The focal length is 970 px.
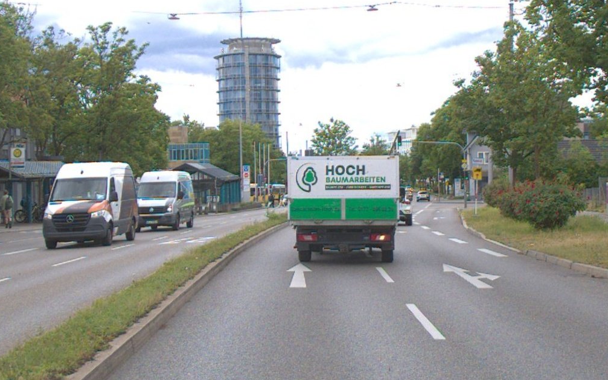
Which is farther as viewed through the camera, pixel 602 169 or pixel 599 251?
pixel 602 169

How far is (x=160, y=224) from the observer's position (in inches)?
1685

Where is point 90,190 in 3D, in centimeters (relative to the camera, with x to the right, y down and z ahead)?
(-705, 1, 3222)

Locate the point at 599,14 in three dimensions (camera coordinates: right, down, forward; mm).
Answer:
(6210, -3515, 20363)

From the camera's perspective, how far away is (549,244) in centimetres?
2453

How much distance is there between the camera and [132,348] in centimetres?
880

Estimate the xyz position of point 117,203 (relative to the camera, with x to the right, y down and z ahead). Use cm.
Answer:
(-596, 41, 3117)

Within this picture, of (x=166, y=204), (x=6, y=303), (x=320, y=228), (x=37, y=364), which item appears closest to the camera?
(x=37, y=364)

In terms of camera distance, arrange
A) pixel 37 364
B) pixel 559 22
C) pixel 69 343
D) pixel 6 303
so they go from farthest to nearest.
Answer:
pixel 559 22 → pixel 6 303 → pixel 69 343 → pixel 37 364

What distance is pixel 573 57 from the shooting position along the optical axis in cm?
2112

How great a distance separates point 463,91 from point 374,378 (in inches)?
1635

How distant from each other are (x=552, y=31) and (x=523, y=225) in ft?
42.7

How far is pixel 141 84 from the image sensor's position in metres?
75.1

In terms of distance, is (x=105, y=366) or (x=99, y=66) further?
(x=99, y=66)

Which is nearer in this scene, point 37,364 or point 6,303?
point 37,364

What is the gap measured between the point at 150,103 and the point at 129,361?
6580cm

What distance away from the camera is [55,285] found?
54.0ft

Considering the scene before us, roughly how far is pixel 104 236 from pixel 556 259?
50.3 feet

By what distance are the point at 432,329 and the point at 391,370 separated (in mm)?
2459

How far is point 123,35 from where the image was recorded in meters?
74.5

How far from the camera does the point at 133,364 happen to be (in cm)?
852

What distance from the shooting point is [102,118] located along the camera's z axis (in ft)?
241

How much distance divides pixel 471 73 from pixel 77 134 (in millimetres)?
38707
